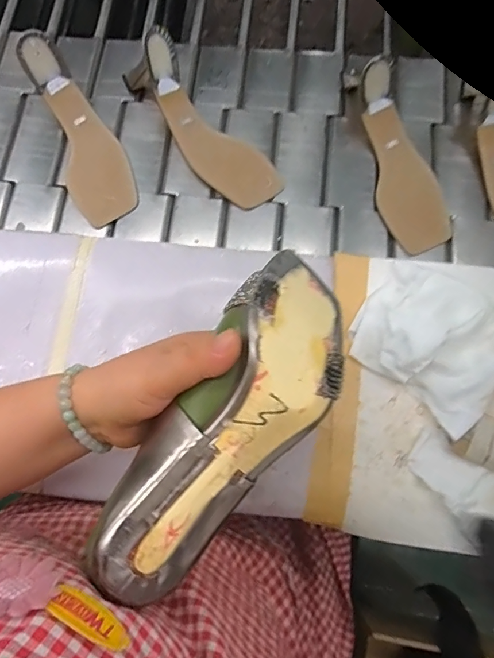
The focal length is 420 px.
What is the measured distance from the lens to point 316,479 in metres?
0.359

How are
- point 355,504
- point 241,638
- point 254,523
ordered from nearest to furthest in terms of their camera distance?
1. point 241,638
2. point 355,504
3. point 254,523

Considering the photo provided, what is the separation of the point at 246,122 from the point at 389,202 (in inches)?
7.94

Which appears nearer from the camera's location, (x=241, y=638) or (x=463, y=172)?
(x=241, y=638)

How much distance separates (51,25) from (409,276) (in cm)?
57.5

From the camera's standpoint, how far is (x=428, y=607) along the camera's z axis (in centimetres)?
57.7

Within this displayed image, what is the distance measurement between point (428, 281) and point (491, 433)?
141 millimetres

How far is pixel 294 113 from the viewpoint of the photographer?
521 mm

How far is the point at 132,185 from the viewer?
19.49 inches

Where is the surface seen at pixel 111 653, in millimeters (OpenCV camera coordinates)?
(-59, 142, 184)

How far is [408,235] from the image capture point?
1.565 ft

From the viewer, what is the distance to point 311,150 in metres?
0.507

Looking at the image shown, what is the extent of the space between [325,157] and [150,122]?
8.68 inches

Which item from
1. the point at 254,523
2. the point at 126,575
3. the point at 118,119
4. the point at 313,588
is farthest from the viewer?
the point at 118,119

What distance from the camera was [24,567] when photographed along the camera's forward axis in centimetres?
20.4

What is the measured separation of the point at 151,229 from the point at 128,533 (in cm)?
34.6

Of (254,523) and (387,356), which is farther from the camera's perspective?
(254,523)

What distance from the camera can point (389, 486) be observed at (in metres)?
0.361

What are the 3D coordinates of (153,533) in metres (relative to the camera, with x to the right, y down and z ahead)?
(-0.049, 0.108, 0.222)

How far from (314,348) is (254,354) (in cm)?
4.4

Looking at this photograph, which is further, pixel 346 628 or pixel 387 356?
pixel 346 628

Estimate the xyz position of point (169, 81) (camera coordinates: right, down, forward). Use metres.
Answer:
(-0.090, -0.289, 0.490)

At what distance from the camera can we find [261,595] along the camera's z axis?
1.113 feet
